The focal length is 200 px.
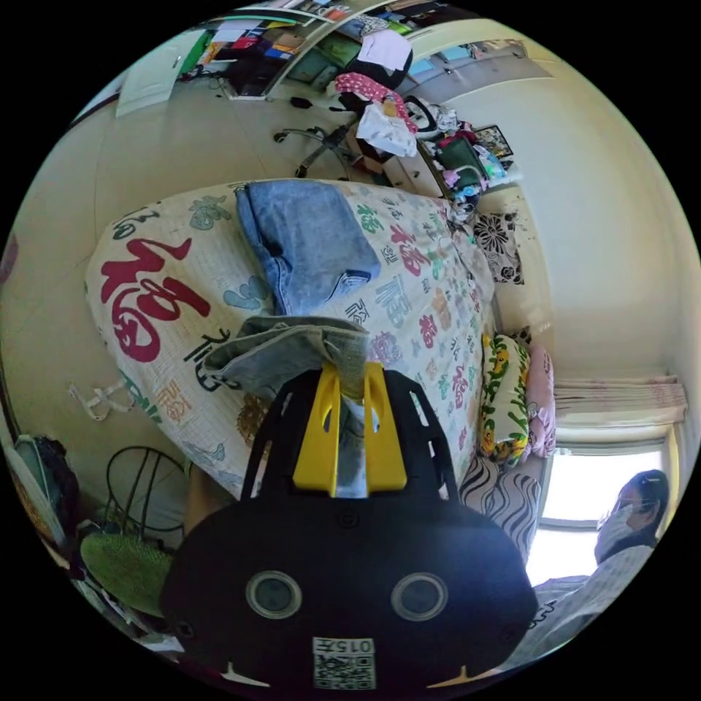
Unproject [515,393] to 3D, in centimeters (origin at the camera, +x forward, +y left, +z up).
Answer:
(110.6, -109.2, -24.7)

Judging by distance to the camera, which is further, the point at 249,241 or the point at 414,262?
the point at 414,262

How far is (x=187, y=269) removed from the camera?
238 millimetres

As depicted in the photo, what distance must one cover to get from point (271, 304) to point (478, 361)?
1.29 meters

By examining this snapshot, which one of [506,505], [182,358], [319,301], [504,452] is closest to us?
[182,358]

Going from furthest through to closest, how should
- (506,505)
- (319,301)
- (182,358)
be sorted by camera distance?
(506,505)
(319,301)
(182,358)

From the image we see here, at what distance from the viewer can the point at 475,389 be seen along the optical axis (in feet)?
3.65

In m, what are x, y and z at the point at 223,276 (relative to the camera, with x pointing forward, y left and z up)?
(0.285, 0.216, 0.134)

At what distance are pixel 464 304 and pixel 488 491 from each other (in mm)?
1168

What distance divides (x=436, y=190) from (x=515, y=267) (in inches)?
35.21

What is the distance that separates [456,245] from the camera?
109.2cm

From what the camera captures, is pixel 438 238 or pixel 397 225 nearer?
pixel 397 225

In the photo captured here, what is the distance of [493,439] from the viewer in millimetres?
1054

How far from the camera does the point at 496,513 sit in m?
0.80

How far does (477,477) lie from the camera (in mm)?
1042

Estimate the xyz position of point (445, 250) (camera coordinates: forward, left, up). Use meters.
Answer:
(0.950, -0.492, 0.570)

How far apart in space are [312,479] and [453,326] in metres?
1.00

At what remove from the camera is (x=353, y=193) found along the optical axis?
51.4 centimetres

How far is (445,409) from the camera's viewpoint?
78.9cm

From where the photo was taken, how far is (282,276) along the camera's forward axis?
32.6 cm

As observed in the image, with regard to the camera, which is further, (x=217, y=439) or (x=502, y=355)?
(x=502, y=355)

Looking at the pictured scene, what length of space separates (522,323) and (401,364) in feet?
6.25

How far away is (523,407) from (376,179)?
2072 mm
